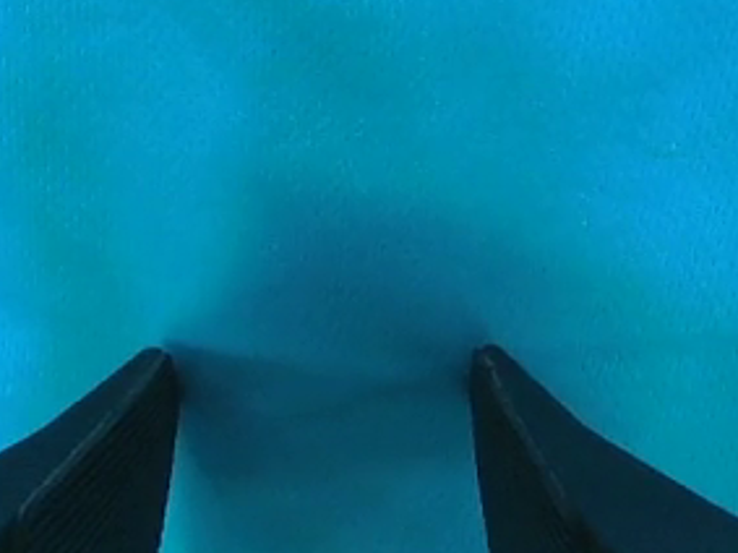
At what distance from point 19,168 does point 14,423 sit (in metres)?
0.043

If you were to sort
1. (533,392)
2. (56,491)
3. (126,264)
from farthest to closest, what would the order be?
(126,264)
(533,392)
(56,491)

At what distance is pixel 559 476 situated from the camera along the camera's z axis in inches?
3.85

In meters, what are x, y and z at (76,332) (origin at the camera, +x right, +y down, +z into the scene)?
(-0.045, 0.008, 0.156)

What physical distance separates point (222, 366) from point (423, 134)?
4.8cm

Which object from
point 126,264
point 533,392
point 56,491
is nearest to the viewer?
point 56,491

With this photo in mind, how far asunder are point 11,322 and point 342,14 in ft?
0.230

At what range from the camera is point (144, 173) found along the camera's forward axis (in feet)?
0.471

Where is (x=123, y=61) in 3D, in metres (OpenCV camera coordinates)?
(-0.033, -0.029, 0.137)

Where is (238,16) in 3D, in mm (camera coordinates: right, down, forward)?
(-17, -34, 133)

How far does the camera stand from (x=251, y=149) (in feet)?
0.460

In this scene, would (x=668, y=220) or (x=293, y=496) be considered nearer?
(x=668, y=220)

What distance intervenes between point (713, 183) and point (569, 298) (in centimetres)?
2.5

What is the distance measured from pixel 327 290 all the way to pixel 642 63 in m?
0.053

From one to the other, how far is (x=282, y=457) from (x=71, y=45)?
69 mm

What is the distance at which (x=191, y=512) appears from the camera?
16.7cm

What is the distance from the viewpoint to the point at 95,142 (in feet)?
0.467

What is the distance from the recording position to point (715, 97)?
12.9 centimetres

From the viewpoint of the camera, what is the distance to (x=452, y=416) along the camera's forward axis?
15.4 cm

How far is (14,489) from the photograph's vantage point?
0.311 feet

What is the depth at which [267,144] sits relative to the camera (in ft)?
0.458

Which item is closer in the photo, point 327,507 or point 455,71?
point 455,71

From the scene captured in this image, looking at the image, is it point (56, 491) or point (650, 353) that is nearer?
point (56, 491)
